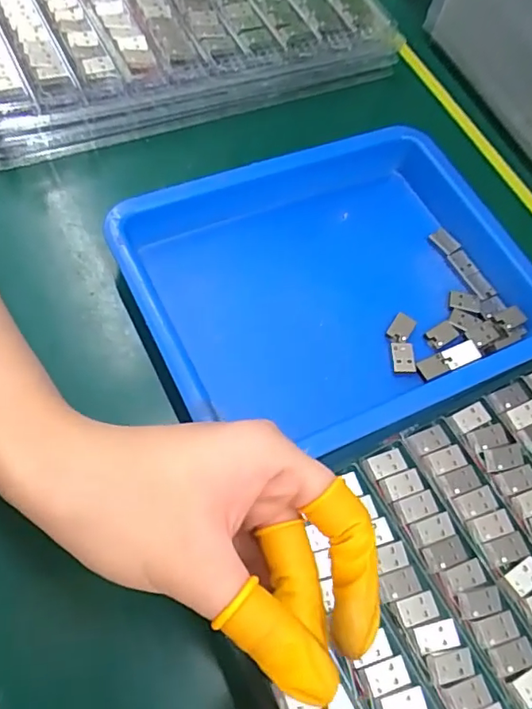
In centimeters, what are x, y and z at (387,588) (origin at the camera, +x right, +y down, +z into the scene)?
(5.5, 10.7, 23.9)

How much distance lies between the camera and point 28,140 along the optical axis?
1.085ft

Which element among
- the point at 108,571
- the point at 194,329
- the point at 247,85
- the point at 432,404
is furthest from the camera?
the point at 247,85

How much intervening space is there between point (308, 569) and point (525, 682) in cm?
12.9

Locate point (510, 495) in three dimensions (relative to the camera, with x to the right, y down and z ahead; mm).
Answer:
(123, 71, 271)

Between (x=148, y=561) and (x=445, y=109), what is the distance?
0.395 metres

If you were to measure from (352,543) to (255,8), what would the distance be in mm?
372

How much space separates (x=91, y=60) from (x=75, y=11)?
51 mm

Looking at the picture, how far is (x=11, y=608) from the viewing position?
0.739ft

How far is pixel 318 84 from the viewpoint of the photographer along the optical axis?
39.7cm

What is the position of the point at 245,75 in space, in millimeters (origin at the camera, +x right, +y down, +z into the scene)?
(-14, -184, 373)

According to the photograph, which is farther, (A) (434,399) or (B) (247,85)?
(B) (247,85)

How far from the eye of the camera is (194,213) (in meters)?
0.318

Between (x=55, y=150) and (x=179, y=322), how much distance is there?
5.61 inches

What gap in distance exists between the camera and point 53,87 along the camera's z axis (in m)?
0.334

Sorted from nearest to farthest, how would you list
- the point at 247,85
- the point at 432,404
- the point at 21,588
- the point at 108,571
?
the point at 108,571, the point at 21,588, the point at 432,404, the point at 247,85

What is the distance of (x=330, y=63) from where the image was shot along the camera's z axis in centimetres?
39.2

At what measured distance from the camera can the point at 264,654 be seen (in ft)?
0.507

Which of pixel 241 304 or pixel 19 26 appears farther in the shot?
pixel 19 26

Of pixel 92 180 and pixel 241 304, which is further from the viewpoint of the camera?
pixel 92 180

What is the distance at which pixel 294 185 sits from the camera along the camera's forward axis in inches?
13.36

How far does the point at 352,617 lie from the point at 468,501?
122mm

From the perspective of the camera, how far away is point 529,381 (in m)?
0.305
